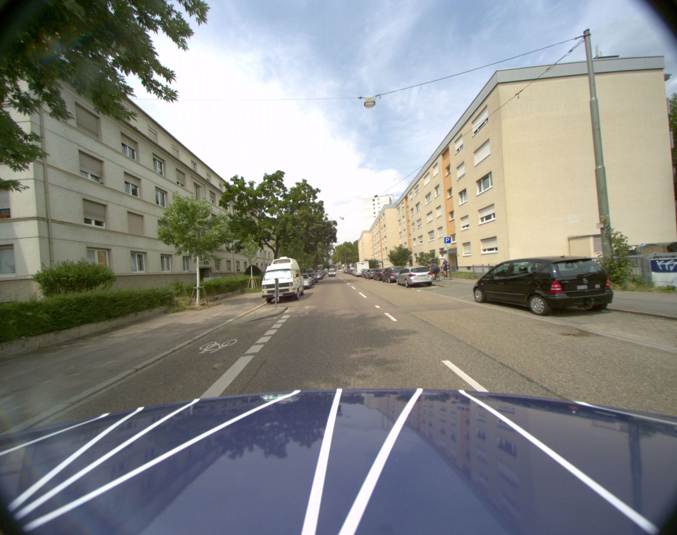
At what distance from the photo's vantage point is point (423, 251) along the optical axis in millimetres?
39105

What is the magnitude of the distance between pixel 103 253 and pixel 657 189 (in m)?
40.3

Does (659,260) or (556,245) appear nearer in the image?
(659,260)

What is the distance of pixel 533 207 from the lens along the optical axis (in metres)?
18.3

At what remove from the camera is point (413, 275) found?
16335 millimetres

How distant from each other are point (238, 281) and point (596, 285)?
20.6 m

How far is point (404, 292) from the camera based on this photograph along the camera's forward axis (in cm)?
1439

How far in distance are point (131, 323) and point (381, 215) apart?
59.8m

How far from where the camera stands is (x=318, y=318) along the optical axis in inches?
327

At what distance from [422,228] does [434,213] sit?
543 cm

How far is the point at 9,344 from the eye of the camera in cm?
578

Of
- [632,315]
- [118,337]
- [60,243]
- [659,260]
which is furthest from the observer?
[60,243]

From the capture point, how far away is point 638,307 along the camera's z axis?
6469 mm

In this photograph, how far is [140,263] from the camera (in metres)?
19.5

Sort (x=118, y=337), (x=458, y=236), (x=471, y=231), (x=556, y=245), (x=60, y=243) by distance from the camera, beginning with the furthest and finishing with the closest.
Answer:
(x=458, y=236), (x=471, y=231), (x=556, y=245), (x=60, y=243), (x=118, y=337)

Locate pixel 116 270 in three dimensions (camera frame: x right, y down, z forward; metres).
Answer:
(-15.57, 0.01, 16.54)

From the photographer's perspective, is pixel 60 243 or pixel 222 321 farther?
pixel 60 243

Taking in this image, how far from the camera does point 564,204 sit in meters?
18.2

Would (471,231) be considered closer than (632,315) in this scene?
No

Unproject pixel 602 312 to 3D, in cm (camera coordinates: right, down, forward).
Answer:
(681, 111, 617)

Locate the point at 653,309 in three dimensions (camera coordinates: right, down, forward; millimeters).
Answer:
(8179, 1012, 6194)

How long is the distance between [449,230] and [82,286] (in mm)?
31392

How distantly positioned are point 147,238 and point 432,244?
3295 centimetres
